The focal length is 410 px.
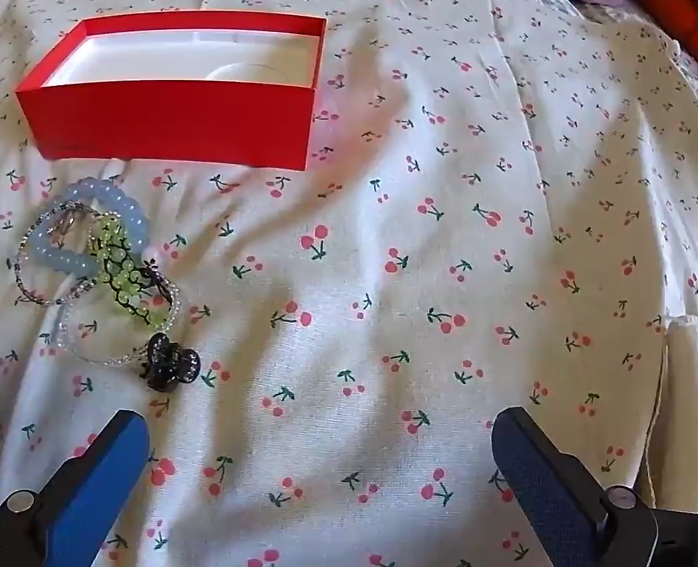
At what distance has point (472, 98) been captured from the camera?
0.282 m

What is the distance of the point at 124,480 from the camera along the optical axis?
0.080 meters

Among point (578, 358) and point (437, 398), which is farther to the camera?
point (578, 358)

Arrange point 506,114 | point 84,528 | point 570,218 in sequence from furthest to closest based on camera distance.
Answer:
point 506,114, point 570,218, point 84,528

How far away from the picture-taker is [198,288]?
18.4cm

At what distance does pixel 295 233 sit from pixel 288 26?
0.148 meters

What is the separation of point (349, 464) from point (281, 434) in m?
0.030

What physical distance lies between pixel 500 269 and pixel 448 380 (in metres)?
0.075

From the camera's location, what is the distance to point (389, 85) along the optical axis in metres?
0.265

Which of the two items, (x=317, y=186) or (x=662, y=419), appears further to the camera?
(x=317, y=186)

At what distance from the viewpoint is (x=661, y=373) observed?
154mm

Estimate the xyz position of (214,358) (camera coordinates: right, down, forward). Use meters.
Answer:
(-0.058, 0.033, 0.170)

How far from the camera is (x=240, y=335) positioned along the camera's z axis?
0.175m

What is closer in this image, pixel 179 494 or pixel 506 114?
pixel 179 494

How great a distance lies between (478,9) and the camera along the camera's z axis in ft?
1.107

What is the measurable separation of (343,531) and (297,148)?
0.618ft

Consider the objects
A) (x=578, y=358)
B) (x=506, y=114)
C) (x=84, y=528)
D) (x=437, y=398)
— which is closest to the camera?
(x=84, y=528)

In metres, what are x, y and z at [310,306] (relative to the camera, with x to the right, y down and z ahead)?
(-0.017, 0.010, 0.180)

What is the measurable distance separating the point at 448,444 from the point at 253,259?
0.399ft

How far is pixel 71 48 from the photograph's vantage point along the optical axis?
19.8 cm

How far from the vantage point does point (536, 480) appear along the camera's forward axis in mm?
80

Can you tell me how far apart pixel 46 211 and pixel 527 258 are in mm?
285

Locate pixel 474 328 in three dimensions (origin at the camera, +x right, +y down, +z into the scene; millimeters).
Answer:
(63, 22, 196)
